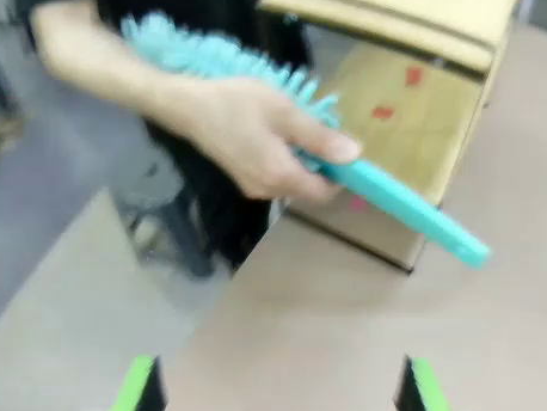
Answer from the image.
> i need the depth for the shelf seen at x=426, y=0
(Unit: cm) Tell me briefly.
Around 34.2 centimetres.
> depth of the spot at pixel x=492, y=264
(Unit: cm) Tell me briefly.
Approximately 55.4 centimetres.
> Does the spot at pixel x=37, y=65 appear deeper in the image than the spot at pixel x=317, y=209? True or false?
true
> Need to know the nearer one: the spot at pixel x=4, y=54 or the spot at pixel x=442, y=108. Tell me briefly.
Should be the spot at pixel x=442, y=108.
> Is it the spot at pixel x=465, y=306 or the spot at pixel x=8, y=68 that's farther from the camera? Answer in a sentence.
I think the spot at pixel x=8, y=68.
